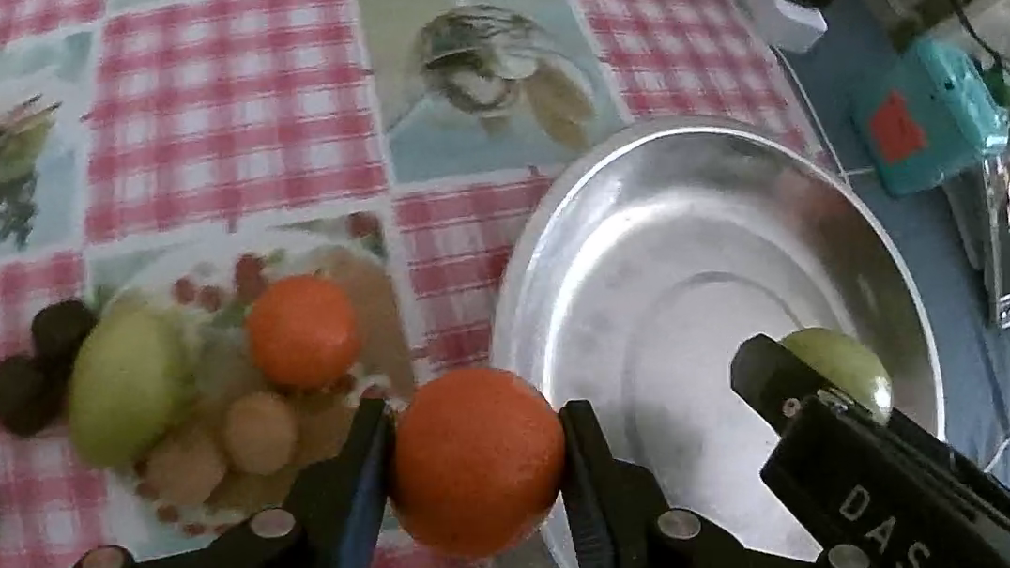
Imagine wiping the image blank with a sideways stroke beginning at the right border. Does the steel bowl at (684, 239) vanish ahead of the centre point?
Answer: yes
Suppose wrapping paper unrolled sideways across the frame reached the small orange at (304, 329) first and the green fruit at (841, 358) second. Which edge, left or right, did it start at?
Answer: left
If the camera image were flipped horizontally, on which side of the small orange at (304, 329) would the green fruit at (841, 358) appear, right or left?
Answer: left
